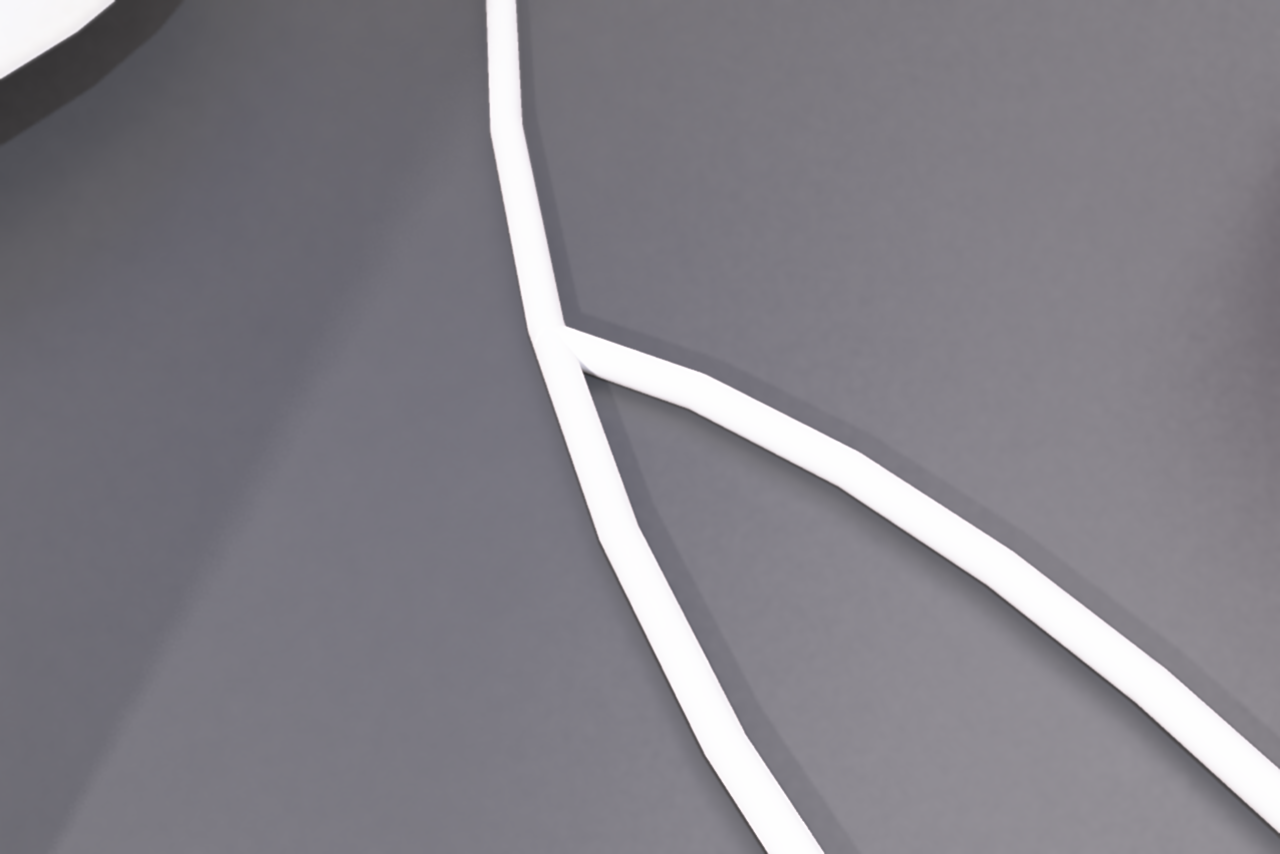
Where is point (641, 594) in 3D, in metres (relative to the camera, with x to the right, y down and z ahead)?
(0.000, 0.021, 0.265)

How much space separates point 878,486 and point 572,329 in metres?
0.05

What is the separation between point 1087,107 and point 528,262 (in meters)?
0.10

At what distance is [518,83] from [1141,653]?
0.15 metres

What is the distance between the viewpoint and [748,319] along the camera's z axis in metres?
0.31

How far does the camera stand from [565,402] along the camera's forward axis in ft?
0.96

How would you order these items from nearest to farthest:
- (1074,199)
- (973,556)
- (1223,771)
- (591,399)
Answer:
1. (1223,771)
2. (973,556)
3. (591,399)
4. (1074,199)

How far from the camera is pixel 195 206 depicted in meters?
0.34

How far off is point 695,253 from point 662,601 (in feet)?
0.25

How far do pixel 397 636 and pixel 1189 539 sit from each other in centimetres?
10.2

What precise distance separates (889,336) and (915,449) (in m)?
0.02

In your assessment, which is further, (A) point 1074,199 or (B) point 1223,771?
(A) point 1074,199

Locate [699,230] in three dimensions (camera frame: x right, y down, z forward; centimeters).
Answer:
(0.9, -3.0, 32.8)

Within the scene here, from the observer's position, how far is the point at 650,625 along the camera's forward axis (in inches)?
10.31

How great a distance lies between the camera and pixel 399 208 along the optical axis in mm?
336

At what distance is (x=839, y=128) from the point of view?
0.35 meters

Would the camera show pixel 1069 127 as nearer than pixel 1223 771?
No

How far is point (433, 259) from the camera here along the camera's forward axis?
1.068 ft

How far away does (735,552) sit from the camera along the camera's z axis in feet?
0.91

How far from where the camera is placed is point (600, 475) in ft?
0.92

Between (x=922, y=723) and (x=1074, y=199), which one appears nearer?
(x=922, y=723)

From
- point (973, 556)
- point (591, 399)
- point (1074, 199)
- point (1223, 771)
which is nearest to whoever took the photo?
point (1223, 771)

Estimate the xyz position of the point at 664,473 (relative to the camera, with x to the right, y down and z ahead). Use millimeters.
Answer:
(3, 6, 288)
